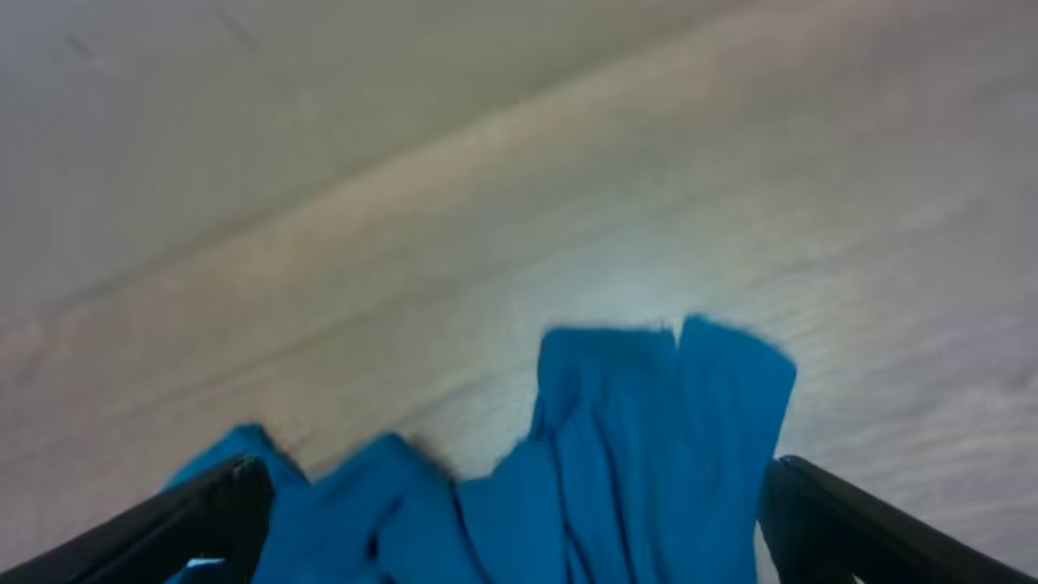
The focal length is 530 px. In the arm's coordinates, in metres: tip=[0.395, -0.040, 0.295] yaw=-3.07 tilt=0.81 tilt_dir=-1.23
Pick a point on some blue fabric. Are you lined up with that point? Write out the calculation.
Blue fabric: at (613, 502)
Where the gripper would land if lowered straight down: (632, 477)
Offset right in the picture ≈ -0.014 m
Offset up in the picture ≈ -0.016 m
Picture right, in the arm's axes = (cos(yaw), sin(yaw)) = (cos(-3.07), sin(-3.07)) = (-0.997, -0.072)
Picture up, in the arm's axes = (-sin(yaw), cos(yaw)) = (0.072, -0.997)
Move = offset right × picture right + offset up × picture up = -0.014 × (-0.997, -0.072) + (-0.016) × (0.072, -0.997) = (0.013, 0.017) m
Target = tip + move = (0.395, -0.040) + (0.013, 0.017) = (0.408, -0.023) m
Length of the move = √(0.013² + 0.017²) = 0.021 m
Lined up (within 0.02 m)? 0.021 ≥ 0.02, so no
